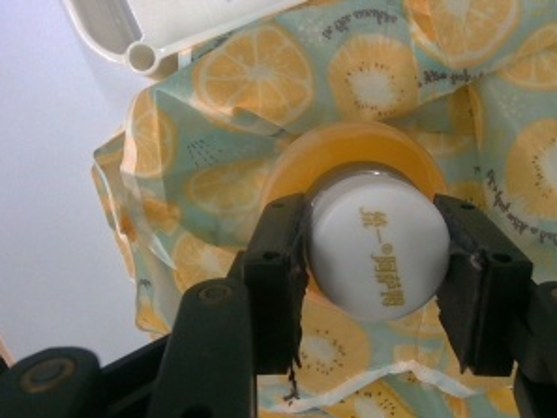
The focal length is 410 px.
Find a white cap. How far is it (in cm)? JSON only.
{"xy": [379, 237], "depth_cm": 8.8}
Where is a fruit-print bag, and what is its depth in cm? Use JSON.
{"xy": [544, 83], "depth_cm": 19.4}
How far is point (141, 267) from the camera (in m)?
0.217
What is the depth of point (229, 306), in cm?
6.7
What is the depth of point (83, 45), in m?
0.228
